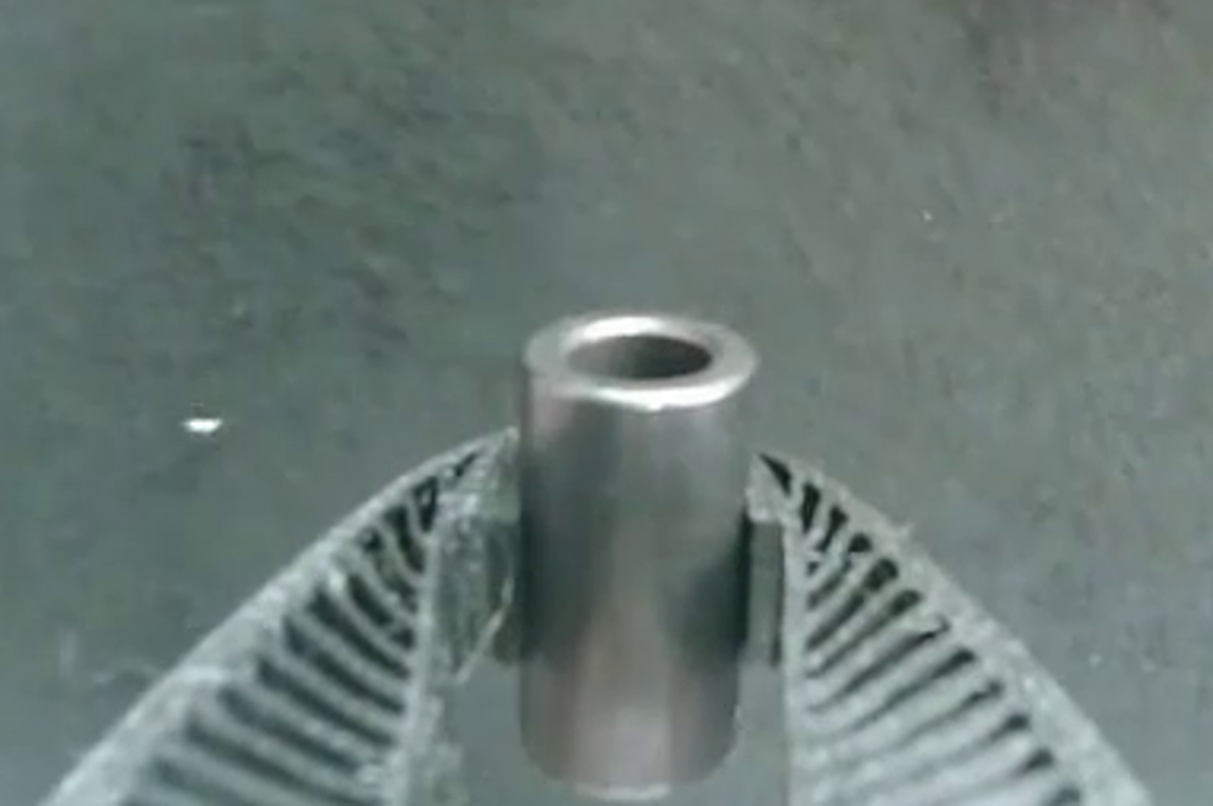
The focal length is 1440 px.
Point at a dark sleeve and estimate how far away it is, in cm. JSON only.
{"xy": [633, 607], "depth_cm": 11.8}
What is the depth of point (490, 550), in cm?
11.9
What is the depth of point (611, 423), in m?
0.11
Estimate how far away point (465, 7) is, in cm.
23.8
